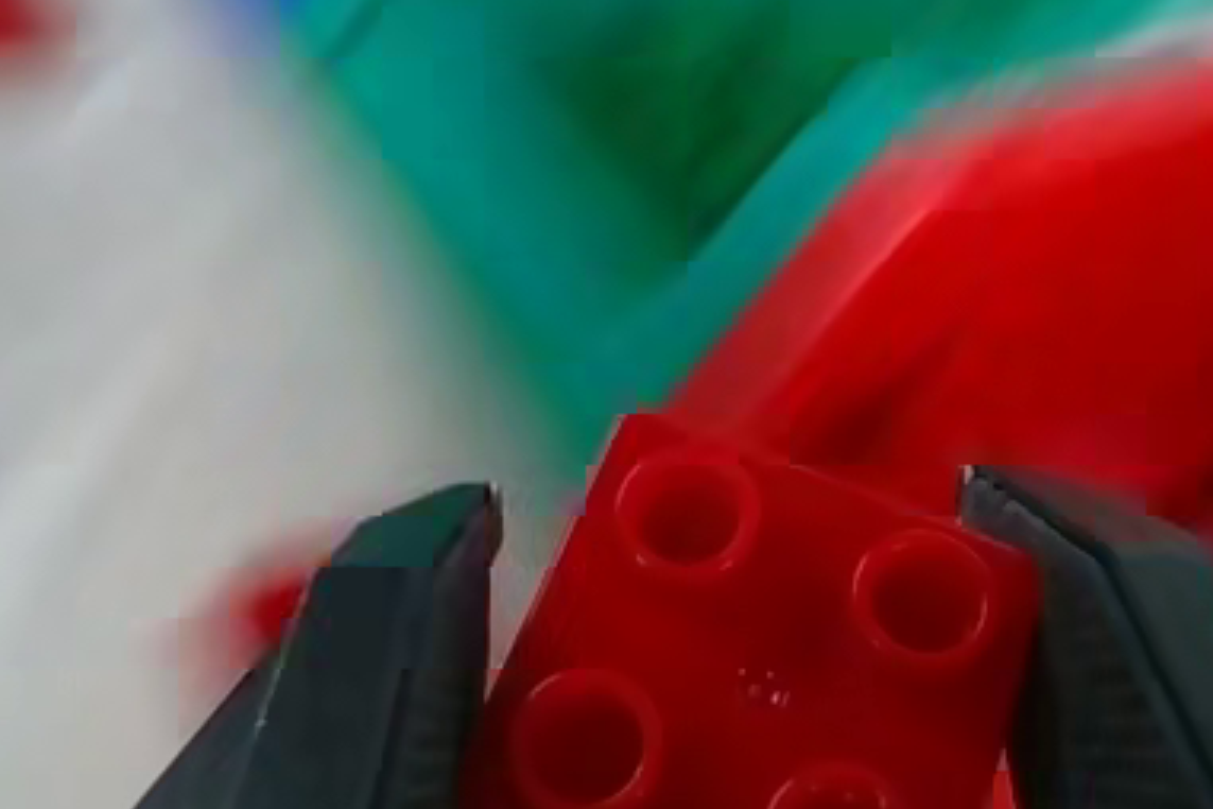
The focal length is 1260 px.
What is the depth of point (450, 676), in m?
0.079
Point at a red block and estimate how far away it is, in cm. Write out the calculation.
Position in the image: (749, 711)
Edges: (514, 641), (993, 786)
Size in the image = √((993 − 514)² + (786 − 641)²) = 500 px
Actual size ≈ 3.2 cm
Depth = focal length × actual size / size in the image = 1260 × 3.2 / 500 = 8.1 cm
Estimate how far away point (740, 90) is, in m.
0.241
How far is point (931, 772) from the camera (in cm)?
7.8
